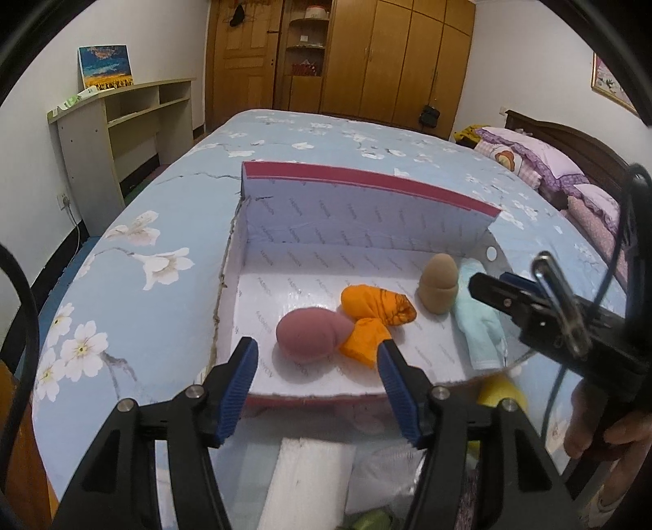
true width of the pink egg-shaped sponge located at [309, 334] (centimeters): 3.5
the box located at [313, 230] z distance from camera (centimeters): 24.9
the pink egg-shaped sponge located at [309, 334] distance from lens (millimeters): 158
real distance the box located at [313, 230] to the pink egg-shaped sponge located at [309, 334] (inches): 4.9
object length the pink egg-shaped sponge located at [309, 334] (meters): 0.051
